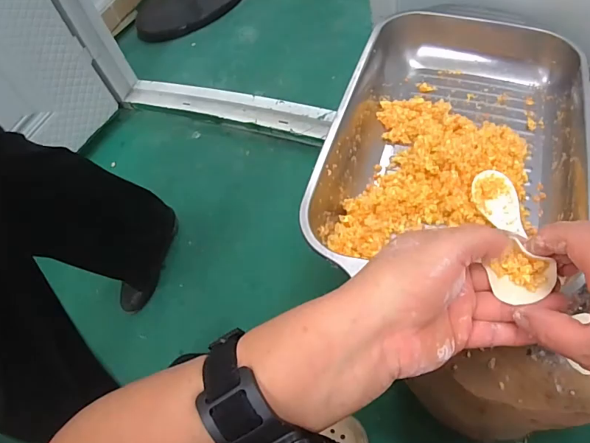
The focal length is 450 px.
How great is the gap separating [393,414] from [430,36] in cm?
57.0

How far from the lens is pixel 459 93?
50.0 cm

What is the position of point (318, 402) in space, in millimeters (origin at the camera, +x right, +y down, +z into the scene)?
(9, 86, 205)

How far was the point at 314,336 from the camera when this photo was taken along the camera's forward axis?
0.678 feet

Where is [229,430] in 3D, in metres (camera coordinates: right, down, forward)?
(-0.035, 0.096, 0.197)

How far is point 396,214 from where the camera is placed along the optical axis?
41.5cm

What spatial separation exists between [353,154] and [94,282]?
0.713 m

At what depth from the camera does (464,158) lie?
0.407 m

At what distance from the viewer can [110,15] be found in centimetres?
146.8

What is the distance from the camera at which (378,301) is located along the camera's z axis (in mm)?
206

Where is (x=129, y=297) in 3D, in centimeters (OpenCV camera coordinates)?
(-35.6, 14.4, 90.8)

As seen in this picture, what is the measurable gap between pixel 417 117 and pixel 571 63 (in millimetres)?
218

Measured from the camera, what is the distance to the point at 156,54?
4.575ft

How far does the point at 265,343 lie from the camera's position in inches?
8.35

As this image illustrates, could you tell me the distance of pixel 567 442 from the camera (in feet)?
1.935
